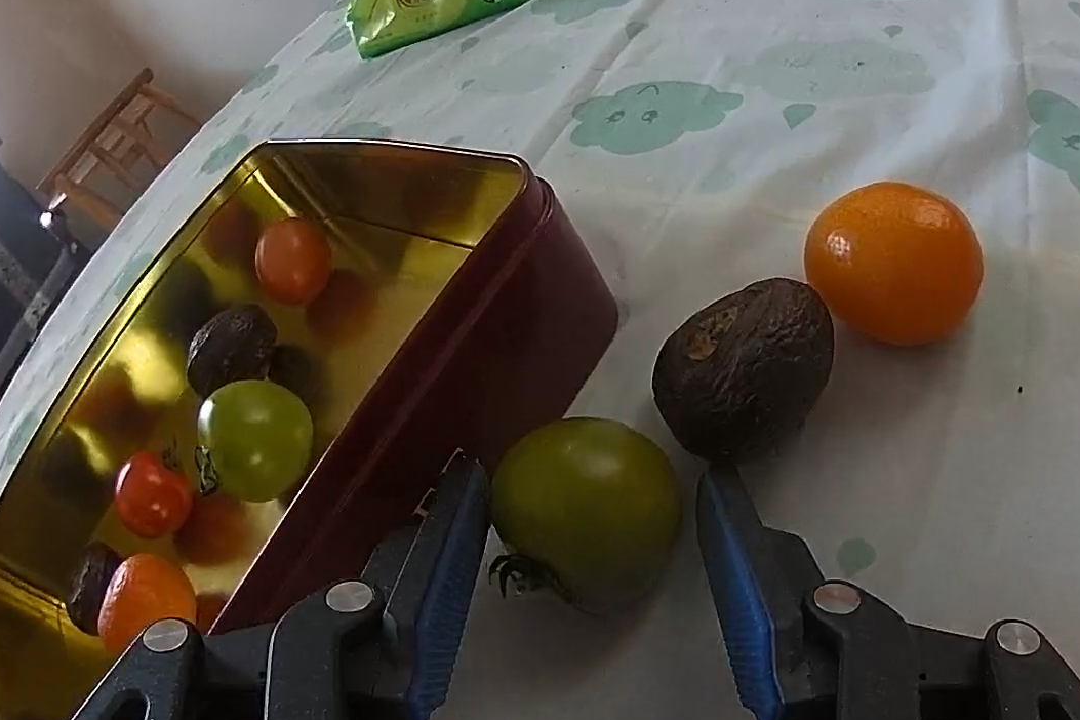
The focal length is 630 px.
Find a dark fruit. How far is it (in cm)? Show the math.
Position in the image: (742, 369)
Edges: (666, 421), (832, 321)
Size in pixels = √((832 − 666)² + (421 − 321)²) = 194 px
Physical size ≈ 3.8 cm
Distance from the camera = focal length × physical size / size in pixels = 630 × 3.8 / 194 = 12.3 cm
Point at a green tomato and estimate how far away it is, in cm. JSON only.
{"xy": [252, 425], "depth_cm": 15.6}
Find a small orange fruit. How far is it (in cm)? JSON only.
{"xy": [895, 263], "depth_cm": 11.6}
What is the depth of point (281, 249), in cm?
21.4
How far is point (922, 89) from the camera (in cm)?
17.7
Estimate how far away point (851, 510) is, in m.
0.114
